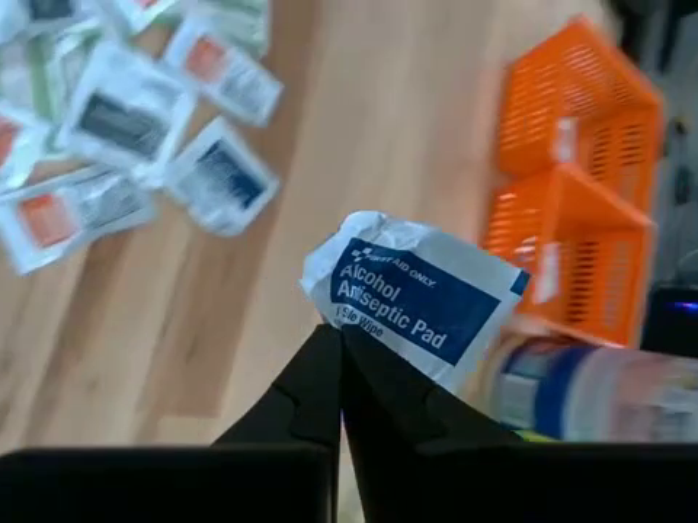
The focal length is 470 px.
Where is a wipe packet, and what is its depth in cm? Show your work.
Location: (50, 217)
Edge pixels: (1, 239), (135, 183)
Apparent span = √((135 − 1)² + (239 − 183)²) = 145 px
True span ≈ 6.1 cm
Depth = focal length × true span / apparent span = 470 × 6.1 / 145 = 19.8 cm
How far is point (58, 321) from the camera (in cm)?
20.9
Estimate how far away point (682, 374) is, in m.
0.279
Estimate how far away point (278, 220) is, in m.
0.269
